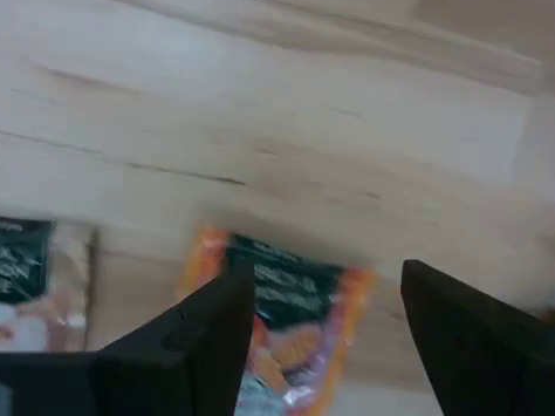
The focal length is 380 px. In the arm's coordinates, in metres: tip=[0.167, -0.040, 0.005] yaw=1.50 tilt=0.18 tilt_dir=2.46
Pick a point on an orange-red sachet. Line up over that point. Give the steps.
Orange-red sachet: pixel (292, 311)
Going straight down, the gripper lands at: (315, 243)
Offset right in the image: about -0.008 m
Offset up in the image: about -0.025 m
Image right, in the arm's axes = (cos(yaw), sin(yaw)) = (cos(1.50), sin(1.50)) = (0.071, 0.997)
Image up, in the arm's axes = (-sin(yaw), cos(yaw)) = (-0.997, 0.071)
Move = offset right * image right + offset up * image up = -0.008 * (0.071, 0.997) + (-0.025) * (-0.997, 0.071) = (0.024, -0.010) m
Target = tip + move = (0.167, -0.040) + (0.024, -0.010) = (0.191, -0.050) m
Distance to move = sqrt(0.024^2 + (-0.010)^2) = 0.026 m
Lined up already (within 0.02 m)? 0.026 >= 0.02, so no
